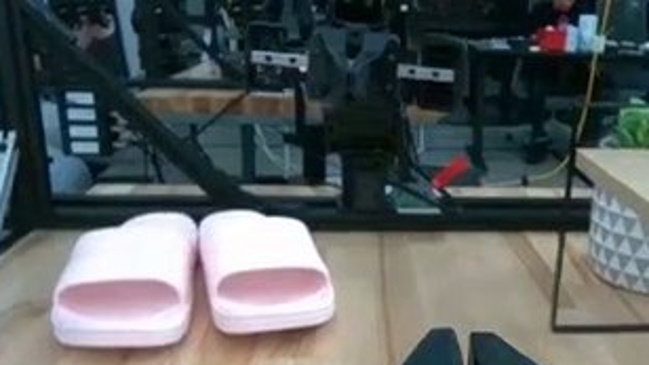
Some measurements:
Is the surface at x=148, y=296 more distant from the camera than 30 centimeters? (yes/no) yes
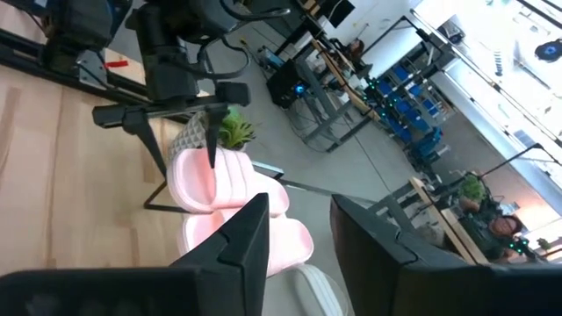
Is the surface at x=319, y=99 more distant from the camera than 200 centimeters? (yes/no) yes
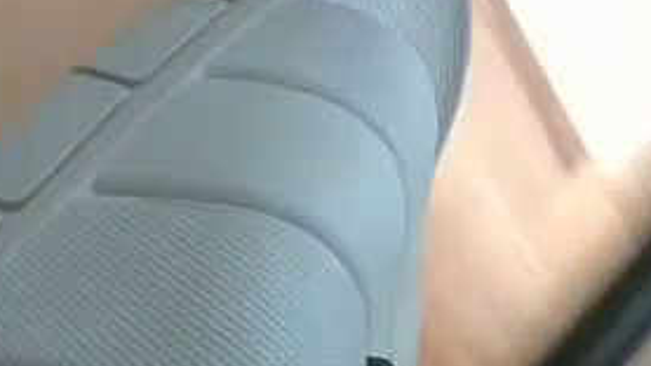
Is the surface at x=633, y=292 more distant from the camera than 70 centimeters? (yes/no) no
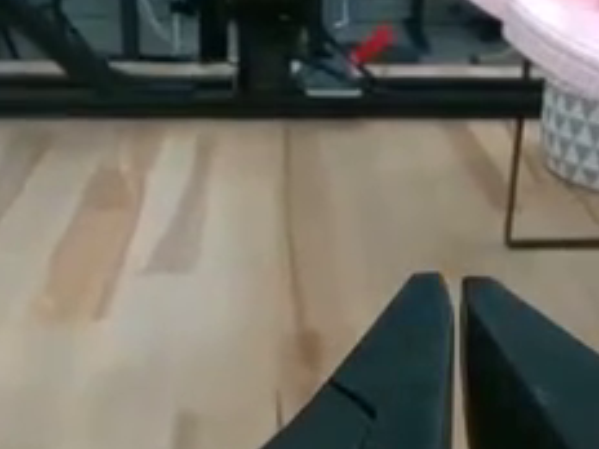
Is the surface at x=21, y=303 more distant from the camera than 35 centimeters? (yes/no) yes
